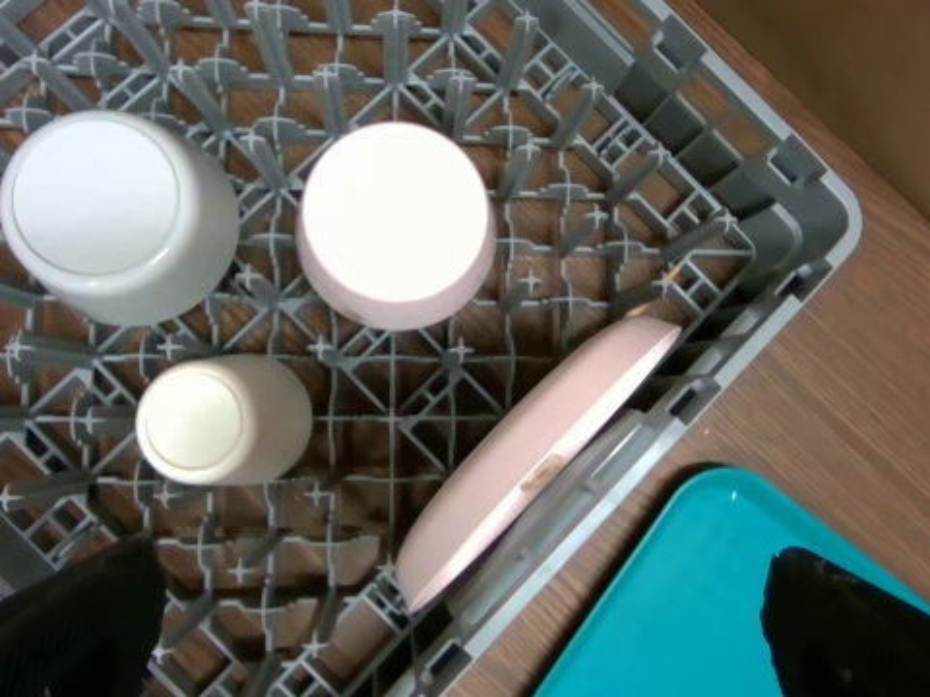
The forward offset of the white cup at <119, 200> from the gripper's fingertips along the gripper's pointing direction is 244 millimetres.
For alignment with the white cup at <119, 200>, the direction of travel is left.
